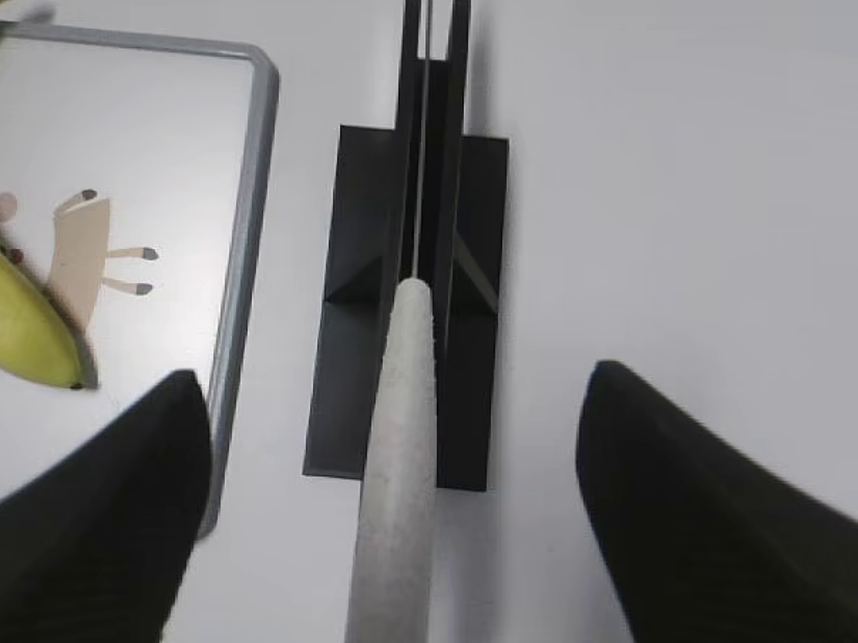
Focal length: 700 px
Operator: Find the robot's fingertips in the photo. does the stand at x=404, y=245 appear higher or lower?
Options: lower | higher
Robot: higher
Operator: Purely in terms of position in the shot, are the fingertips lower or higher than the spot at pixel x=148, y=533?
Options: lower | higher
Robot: higher
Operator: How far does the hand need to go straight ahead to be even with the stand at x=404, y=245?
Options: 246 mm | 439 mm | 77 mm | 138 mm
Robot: 77 mm
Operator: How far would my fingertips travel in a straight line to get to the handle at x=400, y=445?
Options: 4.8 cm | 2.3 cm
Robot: 4.8 cm
